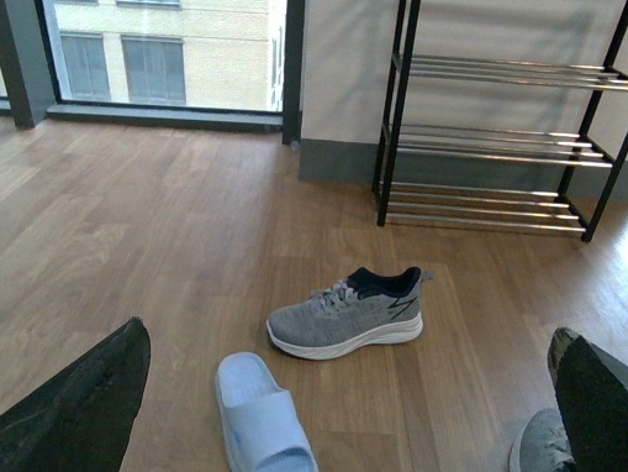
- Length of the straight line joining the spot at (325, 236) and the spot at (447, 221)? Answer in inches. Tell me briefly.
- Just about 12 inches.
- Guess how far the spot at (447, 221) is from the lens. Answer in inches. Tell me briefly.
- Roughly 45 inches from the viewpoint.
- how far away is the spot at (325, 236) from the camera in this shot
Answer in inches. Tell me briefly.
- Looks like 43 inches.
